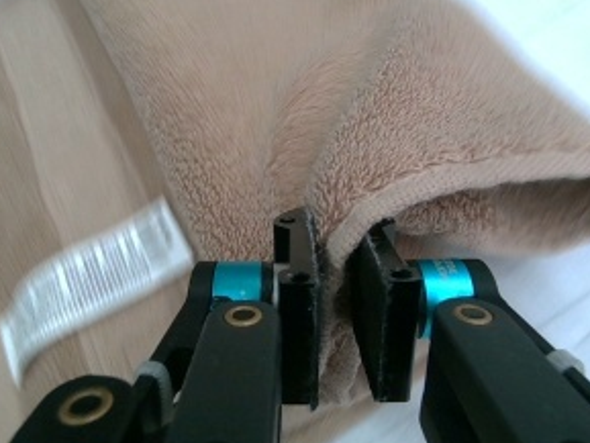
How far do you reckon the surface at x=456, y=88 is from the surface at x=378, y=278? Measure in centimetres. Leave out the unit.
8.4
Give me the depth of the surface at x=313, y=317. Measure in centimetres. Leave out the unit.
8.0
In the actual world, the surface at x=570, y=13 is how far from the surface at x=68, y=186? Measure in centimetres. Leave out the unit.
23.6
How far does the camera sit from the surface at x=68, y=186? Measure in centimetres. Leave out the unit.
21.5
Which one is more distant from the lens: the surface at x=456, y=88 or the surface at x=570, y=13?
surface at x=570, y=13
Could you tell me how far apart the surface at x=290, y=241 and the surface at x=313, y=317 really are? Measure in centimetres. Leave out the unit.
1.9
